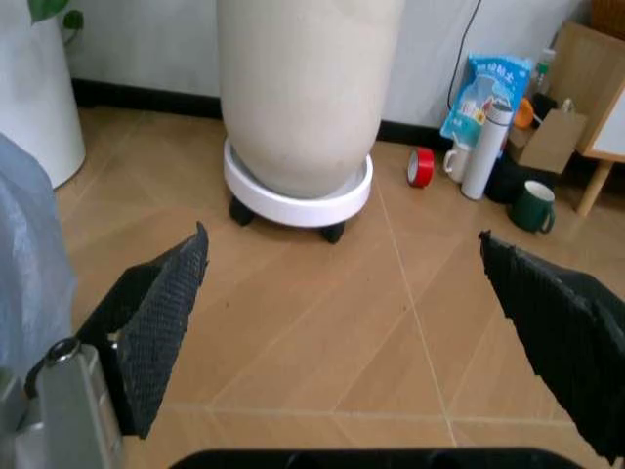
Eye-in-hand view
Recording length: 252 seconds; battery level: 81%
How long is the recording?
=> 252 seconds
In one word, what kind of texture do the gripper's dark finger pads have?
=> Bumpy
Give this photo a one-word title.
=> Floor
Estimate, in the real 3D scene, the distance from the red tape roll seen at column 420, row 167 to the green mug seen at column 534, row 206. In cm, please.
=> ~32.9 cm.
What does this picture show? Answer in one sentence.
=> A gripper's two dark fingers are open above a tan tiled floor, with a large pale pot on a white wheeled stand and a few mugs, a white bottle and a red roll of tape near the wall.
